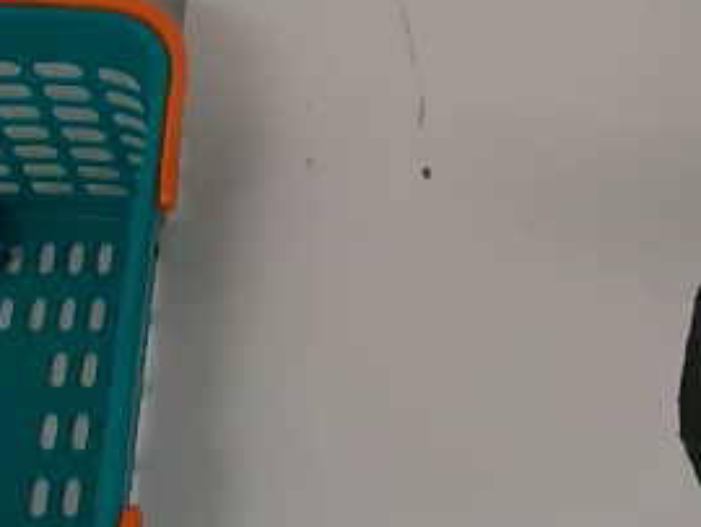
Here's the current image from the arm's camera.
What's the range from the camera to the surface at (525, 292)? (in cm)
about 47.3 centimetres
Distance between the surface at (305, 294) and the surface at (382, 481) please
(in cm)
about 9.4 centimetres
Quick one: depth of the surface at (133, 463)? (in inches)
about 16.4 inches
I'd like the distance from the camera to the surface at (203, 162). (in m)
about 0.506 metres
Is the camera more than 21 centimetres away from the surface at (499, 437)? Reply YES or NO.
YES
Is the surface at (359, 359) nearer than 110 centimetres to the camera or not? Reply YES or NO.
YES
